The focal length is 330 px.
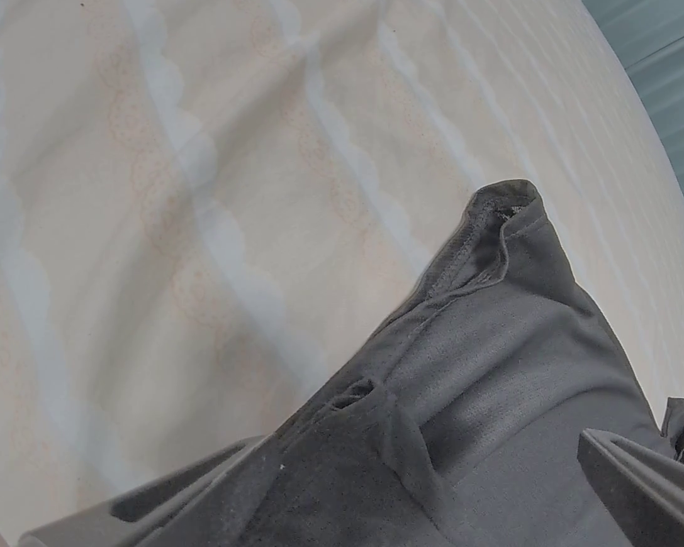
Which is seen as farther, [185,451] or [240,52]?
[240,52]

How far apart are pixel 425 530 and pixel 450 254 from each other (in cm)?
13.6

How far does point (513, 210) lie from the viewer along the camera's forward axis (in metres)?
0.171

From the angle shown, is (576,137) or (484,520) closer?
(484,520)

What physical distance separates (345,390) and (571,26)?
838mm

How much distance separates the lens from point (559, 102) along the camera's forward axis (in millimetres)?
304

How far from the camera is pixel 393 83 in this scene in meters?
0.189

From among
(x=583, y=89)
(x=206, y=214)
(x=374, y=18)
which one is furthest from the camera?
(x=583, y=89)

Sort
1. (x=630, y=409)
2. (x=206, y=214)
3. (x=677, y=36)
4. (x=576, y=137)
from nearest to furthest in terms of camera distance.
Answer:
(x=206, y=214) → (x=630, y=409) → (x=576, y=137) → (x=677, y=36)

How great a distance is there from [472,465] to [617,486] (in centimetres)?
10.0

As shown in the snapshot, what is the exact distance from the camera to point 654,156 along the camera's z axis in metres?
0.544

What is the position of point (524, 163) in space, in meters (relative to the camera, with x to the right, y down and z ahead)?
(0.145, -0.093, 0.231)

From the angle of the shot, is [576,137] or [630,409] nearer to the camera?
[630,409]

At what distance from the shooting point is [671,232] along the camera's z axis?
450mm

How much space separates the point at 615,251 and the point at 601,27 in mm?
1404

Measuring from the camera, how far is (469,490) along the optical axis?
13.8 centimetres

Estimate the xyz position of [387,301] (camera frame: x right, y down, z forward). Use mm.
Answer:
(21, 13, 151)

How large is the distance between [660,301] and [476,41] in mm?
439

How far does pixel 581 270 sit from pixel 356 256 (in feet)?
0.714

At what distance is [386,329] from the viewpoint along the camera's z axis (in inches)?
5.46

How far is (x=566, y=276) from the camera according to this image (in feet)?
0.588

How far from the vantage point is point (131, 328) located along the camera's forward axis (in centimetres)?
10.3

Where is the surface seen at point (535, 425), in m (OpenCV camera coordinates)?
(0.115, 0.096, 0.165)
